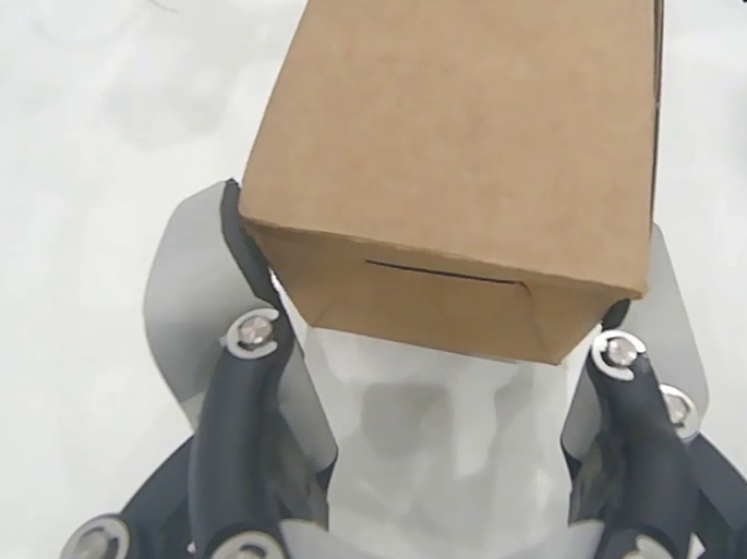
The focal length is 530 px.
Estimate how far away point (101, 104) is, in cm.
19.0
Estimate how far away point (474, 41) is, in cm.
11.2
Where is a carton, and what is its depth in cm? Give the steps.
Location: (460, 111)
Edge pixels: (259, 128), (654, 182)
Apparent span = sqrt((654 - 259)**2 + (182 - 128)**2) = 399 px
Physical span ~ 7.8 cm
Distance from the camera = focal length * physical span / apparent span = 530 * 7.8 / 399 = 10.4 cm
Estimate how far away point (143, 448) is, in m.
0.143
